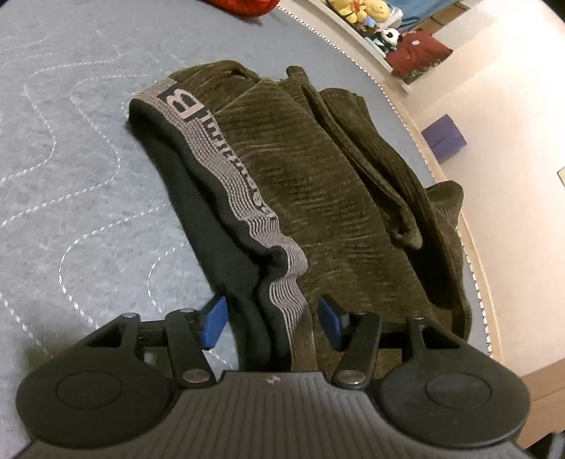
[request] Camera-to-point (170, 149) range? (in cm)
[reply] About 19.7 cm.
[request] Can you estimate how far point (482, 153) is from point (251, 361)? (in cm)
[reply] About 157.1 cm.
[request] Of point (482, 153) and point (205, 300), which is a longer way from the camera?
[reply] Point (482, 153).
